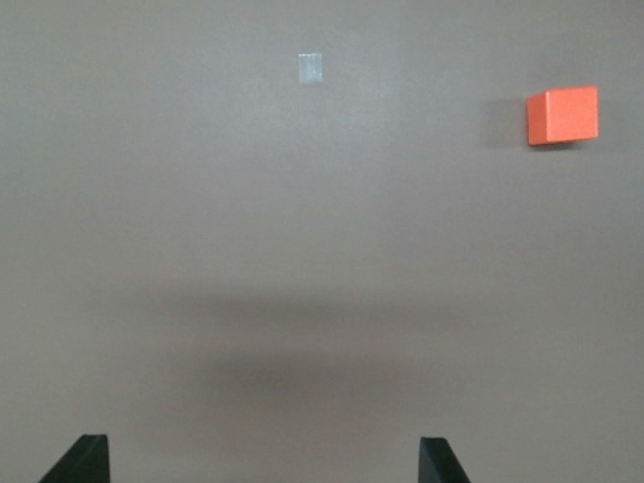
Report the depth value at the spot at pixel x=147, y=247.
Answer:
About 57.1 centimeters
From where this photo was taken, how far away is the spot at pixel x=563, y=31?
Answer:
About 55.1 centimeters
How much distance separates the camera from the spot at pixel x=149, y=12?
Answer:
About 54.4 centimeters
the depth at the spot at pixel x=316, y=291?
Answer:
About 57.8 centimeters
